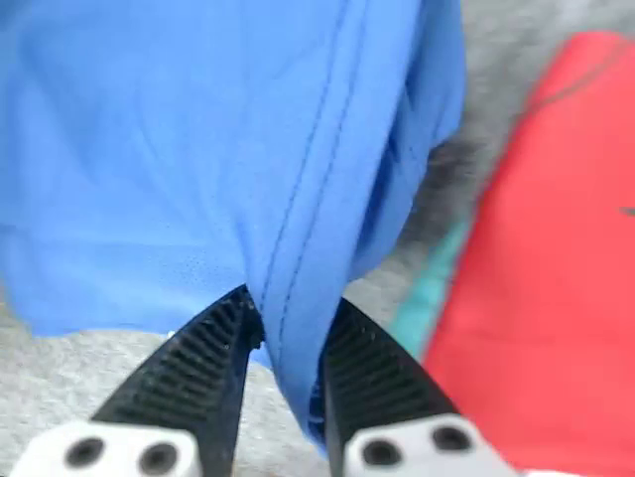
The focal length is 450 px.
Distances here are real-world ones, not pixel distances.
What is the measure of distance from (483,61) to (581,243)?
0.233ft

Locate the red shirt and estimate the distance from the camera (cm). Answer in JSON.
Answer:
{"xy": [556, 269], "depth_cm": 14.6}

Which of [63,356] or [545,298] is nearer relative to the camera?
[545,298]

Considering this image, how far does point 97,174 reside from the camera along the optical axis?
17.1 cm

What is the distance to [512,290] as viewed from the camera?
150 millimetres

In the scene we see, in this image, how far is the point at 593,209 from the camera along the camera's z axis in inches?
5.52

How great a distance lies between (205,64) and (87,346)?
0.161 m

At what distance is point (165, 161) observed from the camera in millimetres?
167

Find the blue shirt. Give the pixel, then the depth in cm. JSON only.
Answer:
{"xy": [199, 149], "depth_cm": 16.0}

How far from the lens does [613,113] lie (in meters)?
0.134

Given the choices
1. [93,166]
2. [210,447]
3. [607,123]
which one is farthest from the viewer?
[93,166]

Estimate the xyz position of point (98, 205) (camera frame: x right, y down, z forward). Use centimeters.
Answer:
(-8.2, -1.1, 17.5)

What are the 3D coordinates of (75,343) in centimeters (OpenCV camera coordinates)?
(-12.0, 5.6, 23.1)

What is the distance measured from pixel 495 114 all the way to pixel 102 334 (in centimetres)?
20.6

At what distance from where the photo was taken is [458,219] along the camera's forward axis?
0.618ft

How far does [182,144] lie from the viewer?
0.163 m

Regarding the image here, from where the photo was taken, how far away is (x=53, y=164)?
0.172 metres

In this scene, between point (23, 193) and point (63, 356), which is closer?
point (23, 193)

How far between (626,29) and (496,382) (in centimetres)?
13.0
